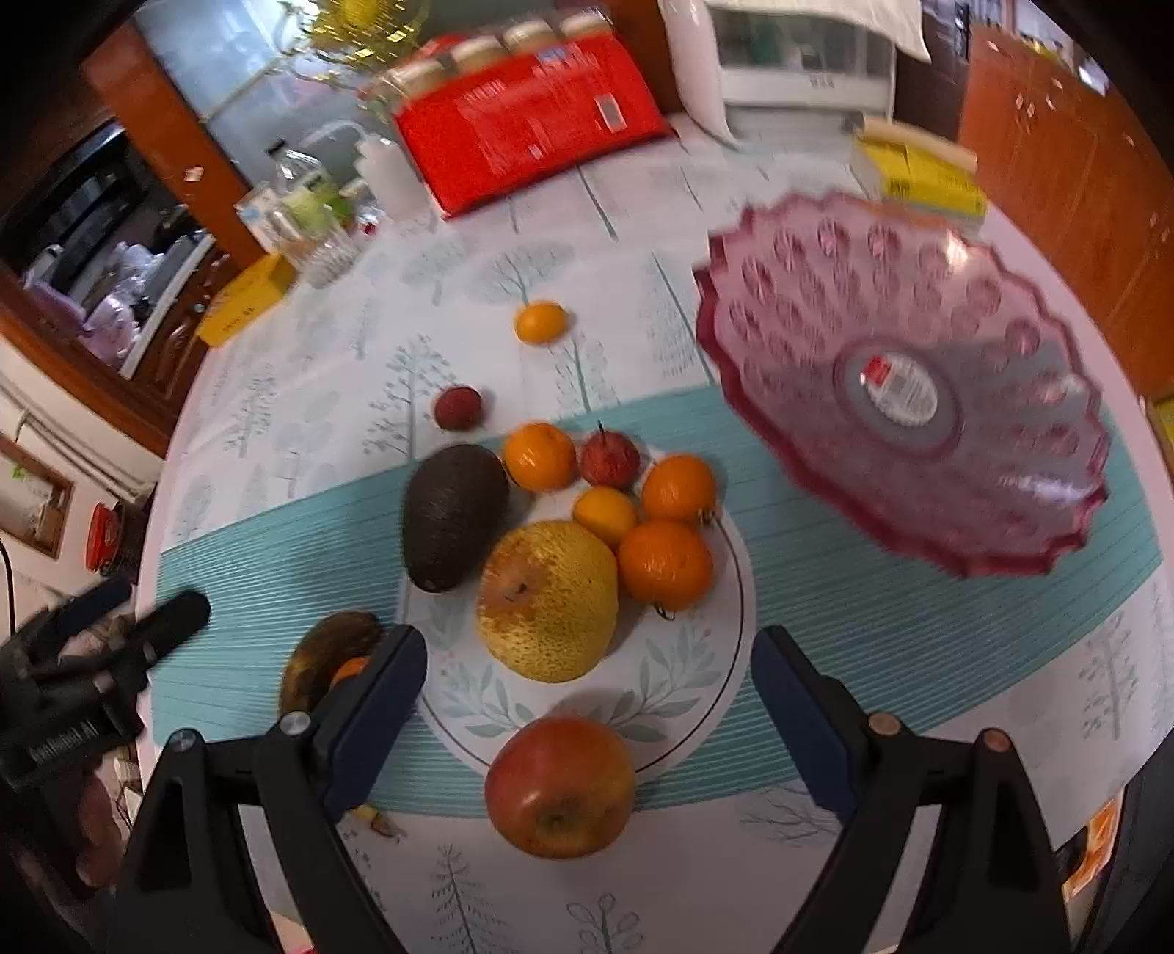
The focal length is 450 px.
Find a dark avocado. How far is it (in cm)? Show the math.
Position in the image: (458, 494)
Opposite edges: (421, 588), (477, 445)
Apparent span = sqrt((477 - 421)**2 + (588 - 445)**2) = 154 px
Actual span ~ 8.1 cm
Depth = focal length * actual span / apparent span = 450 * 8.1 / 154 = 23.7 cm
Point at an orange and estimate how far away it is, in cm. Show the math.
Position in the image: (666, 564)
Opposite edges: (619, 566), (712, 566)
Apparent span = 712 - 619 = 93 px
Actual span ~ 4.1 cm
Depth = focal length * actual span / apparent span = 450 * 4.1 / 93 = 19.8 cm
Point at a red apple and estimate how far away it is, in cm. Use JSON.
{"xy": [560, 787], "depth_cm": 14.7}
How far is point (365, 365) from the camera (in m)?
0.349
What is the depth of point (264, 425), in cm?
36.2
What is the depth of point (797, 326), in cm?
24.5
